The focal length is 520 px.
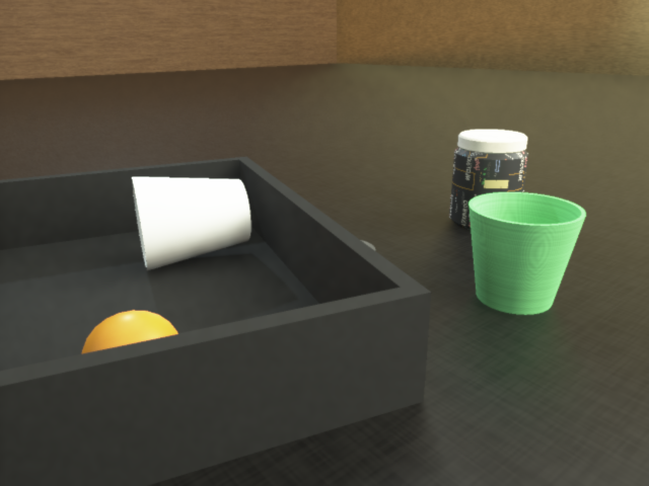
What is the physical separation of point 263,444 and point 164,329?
0.085 meters

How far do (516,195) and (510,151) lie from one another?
123mm

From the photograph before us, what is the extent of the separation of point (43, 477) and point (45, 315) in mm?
212

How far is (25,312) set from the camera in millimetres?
426

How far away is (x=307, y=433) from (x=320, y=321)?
7.0 centimetres

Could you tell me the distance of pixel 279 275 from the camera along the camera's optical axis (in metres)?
0.485

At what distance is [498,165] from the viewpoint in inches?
22.05

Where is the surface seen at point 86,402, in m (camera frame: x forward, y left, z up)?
(0.235, 0.107, -0.072)

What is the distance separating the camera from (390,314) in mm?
287

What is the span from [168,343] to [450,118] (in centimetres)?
129.8

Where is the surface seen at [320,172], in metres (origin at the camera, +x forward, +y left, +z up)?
(0.868, 0.006, 0.117)

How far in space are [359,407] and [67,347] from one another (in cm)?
21.9

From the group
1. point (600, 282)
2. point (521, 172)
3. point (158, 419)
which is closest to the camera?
point (158, 419)

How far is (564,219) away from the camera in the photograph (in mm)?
431

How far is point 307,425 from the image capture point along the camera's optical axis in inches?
11.43

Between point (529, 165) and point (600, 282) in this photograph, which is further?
point (529, 165)

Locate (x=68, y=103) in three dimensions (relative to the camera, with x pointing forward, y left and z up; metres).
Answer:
(1.875, 0.919, 0.501)

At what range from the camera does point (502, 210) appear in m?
0.458

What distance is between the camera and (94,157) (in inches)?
39.54

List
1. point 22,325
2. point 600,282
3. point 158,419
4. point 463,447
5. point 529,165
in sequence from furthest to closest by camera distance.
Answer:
point 529,165 > point 600,282 > point 22,325 > point 463,447 > point 158,419

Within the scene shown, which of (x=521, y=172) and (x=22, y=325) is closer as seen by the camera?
(x=22, y=325)

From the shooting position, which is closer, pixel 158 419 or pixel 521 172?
pixel 158 419

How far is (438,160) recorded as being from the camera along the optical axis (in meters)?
0.943
